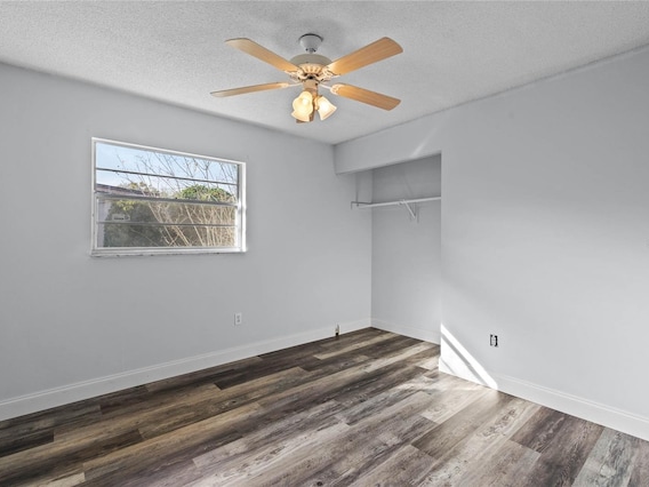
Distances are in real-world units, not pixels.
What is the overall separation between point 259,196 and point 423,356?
8.23 ft

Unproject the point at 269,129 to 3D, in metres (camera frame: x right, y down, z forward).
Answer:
(-0.63, -1.28, 3.96)

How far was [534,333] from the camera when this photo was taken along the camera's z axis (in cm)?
282

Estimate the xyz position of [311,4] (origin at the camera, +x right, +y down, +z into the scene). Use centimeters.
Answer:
(-7, -126, 185)

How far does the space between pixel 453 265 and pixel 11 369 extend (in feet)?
12.0

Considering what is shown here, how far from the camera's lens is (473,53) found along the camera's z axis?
7.75 ft

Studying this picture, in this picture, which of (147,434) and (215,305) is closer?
(147,434)

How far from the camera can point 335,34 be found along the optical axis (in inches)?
83.4

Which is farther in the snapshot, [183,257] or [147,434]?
[183,257]

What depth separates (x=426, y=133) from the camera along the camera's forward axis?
11.7 feet

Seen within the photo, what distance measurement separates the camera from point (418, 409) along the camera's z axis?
268 centimetres

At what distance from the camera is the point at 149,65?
2.50 metres

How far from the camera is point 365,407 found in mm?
2713

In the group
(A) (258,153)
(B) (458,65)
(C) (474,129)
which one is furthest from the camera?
(A) (258,153)

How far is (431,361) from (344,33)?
3098mm

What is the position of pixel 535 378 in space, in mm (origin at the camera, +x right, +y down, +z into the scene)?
(1677, 1079, 2818)

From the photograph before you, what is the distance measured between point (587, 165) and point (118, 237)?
3.76 m

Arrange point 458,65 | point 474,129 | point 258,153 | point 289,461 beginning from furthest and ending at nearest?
1. point 258,153
2. point 474,129
3. point 458,65
4. point 289,461

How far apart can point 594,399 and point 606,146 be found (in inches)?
70.5

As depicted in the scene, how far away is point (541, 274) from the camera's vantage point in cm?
279

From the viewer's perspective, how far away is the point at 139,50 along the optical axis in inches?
90.7

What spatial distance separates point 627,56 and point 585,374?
221 cm

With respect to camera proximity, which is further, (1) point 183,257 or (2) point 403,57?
(1) point 183,257
